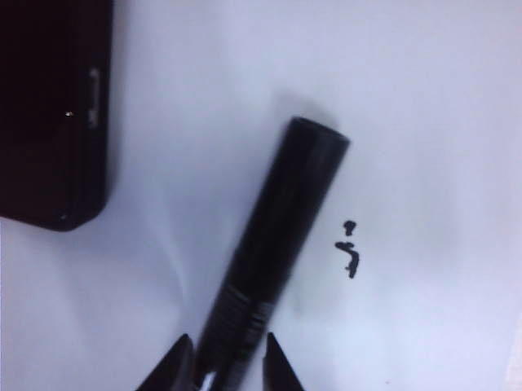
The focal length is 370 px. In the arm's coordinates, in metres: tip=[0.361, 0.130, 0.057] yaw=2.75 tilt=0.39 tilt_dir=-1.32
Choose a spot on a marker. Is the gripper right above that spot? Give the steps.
Marker: at (274, 252)
Where the gripper would land: (240, 322)
Offset right in the picture ≈ 0.009 m
Offset up in the picture ≈ 0.021 m
Picture right, in the arm's axes = (cos(yaw), sin(yaw)) = (cos(2.75), sin(2.75)) = (-0.924, 0.382)
Picture up, in the arm's axes = (-sin(yaw), cos(yaw)) = (-0.382, -0.924)
Move = offset right × picture right + offset up × picture up = 0.009 × (-0.924, 0.382) + 0.021 × (-0.382, -0.924) = (-0.016, -0.016) m
New position = tip + move = (0.361, 0.130) + (-0.016, -0.016) = (0.345, 0.114) m
Distance to move = √((-0.016)² + (-0.016)²) = 0.023 m
Lined up (within 0.02 m)? 0.023 ≥ 0.02, so no
